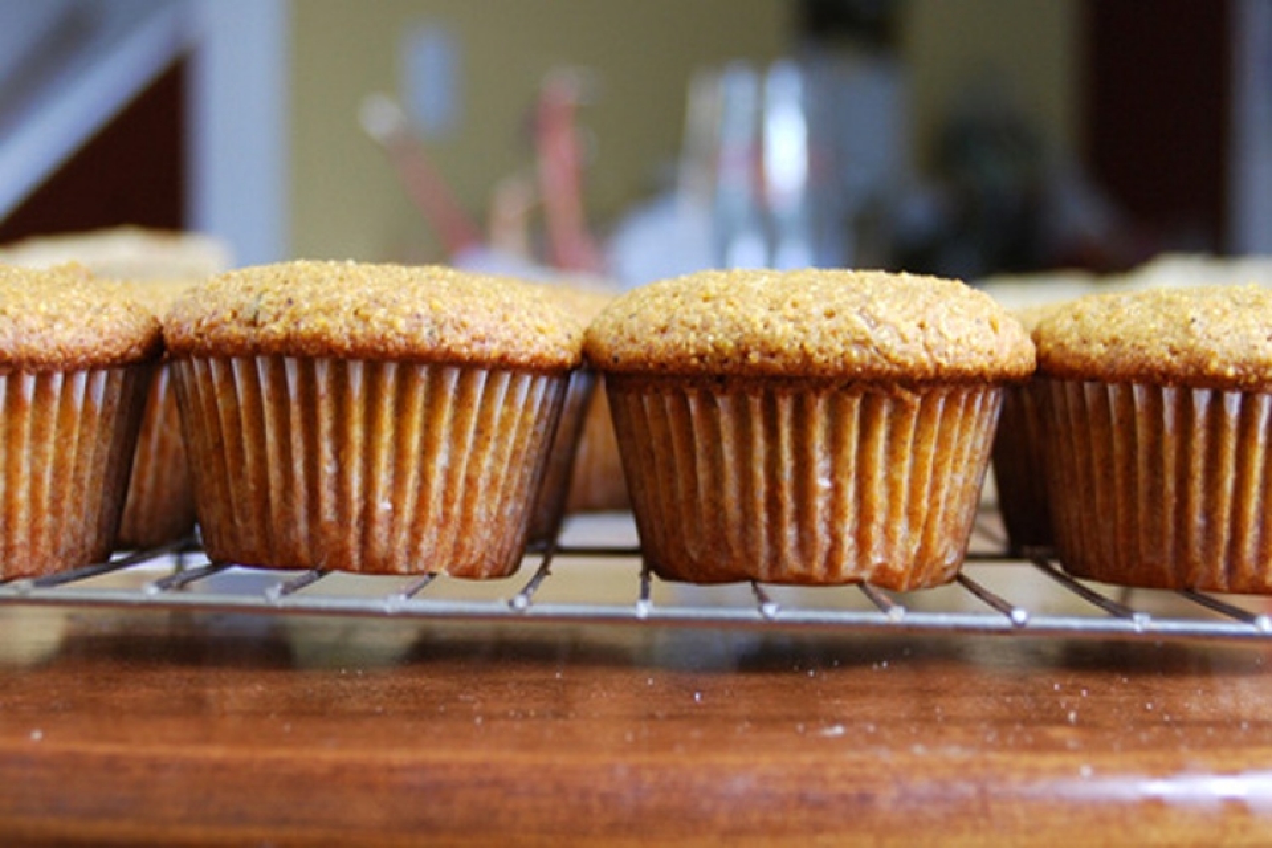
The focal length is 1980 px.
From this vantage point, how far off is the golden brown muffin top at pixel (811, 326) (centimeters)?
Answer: 32.8 cm
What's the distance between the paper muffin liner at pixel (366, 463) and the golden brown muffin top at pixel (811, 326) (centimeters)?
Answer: 8.2 cm
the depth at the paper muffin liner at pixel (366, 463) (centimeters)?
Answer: 34.6 cm
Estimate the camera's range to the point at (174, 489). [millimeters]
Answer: 386 mm
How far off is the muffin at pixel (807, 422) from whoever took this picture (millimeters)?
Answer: 343 mm
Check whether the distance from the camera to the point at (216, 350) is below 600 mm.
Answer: yes
